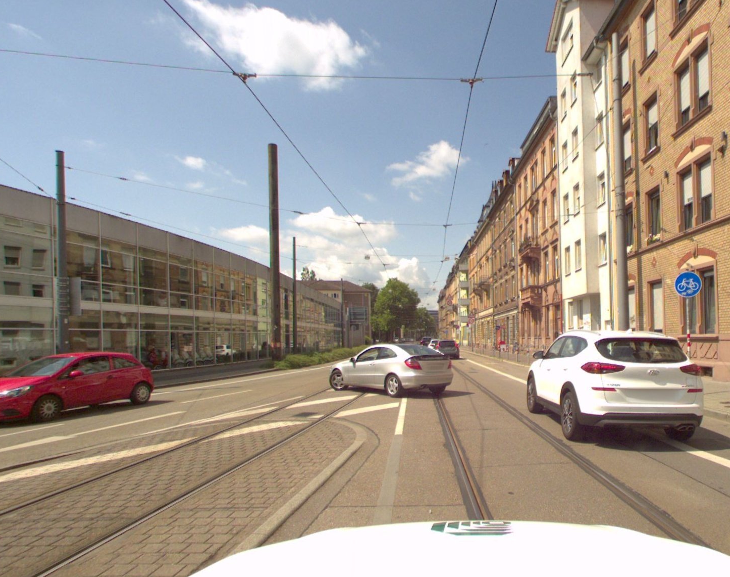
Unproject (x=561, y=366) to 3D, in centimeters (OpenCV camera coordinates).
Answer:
(315, 121, 729)

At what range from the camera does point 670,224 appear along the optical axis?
1504 centimetres

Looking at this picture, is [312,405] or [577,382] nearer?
[577,382]

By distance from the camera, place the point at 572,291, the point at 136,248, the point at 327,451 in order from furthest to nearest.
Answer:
the point at 136,248, the point at 572,291, the point at 327,451

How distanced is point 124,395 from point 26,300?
9.50m

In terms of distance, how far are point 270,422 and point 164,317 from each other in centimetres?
2049

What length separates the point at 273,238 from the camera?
29850 mm

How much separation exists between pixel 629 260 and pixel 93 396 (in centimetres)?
1810

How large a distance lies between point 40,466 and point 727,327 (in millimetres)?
14961

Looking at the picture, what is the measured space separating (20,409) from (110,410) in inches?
78.6

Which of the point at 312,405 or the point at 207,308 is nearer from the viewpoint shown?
the point at 312,405

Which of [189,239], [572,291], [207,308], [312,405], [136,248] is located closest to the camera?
[312,405]

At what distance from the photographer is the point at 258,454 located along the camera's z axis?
685 centimetres

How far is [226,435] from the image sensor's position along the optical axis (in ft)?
28.1

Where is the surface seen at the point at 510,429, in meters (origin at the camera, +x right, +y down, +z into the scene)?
(2.38, 2.26, 7.50)

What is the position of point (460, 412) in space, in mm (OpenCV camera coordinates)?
(1990, 2501, 9691)

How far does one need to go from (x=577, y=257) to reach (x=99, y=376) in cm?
1998

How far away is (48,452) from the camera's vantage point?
8205mm

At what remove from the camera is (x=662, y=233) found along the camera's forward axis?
15.6 metres

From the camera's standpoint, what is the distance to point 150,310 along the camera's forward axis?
86.4 ft

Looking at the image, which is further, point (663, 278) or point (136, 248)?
point (136, 248)

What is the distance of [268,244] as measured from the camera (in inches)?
1175

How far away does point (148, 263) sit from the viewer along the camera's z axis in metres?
29.6
